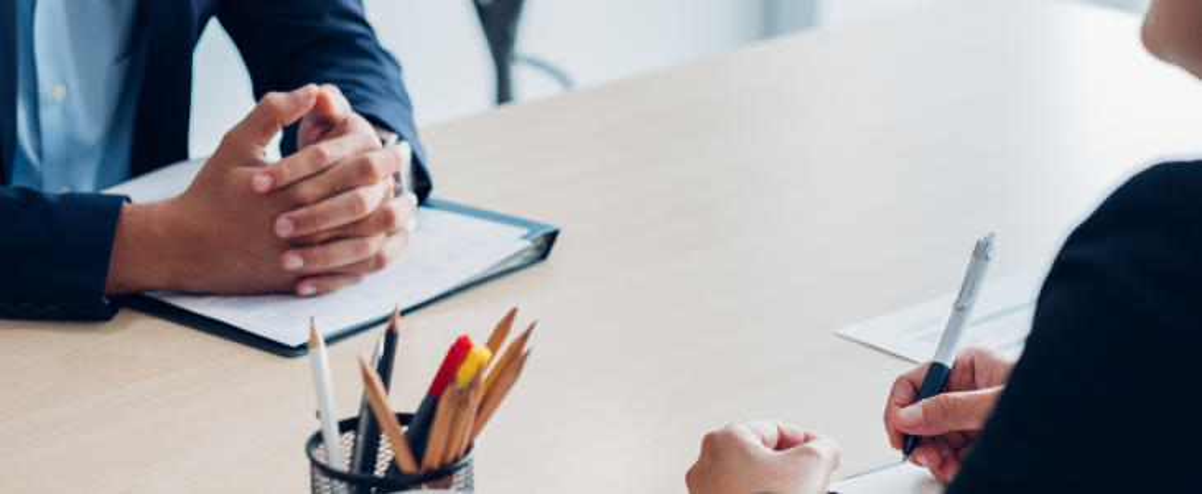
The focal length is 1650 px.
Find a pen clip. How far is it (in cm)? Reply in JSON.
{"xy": [975, 270], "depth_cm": 101.6}
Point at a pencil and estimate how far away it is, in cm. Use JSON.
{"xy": [366, 419], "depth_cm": 80.4}
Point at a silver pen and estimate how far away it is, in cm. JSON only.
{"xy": [955, 326], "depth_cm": 100.1}
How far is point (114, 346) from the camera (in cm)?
115.2
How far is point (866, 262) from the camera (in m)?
1.267
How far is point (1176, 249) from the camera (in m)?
0.722
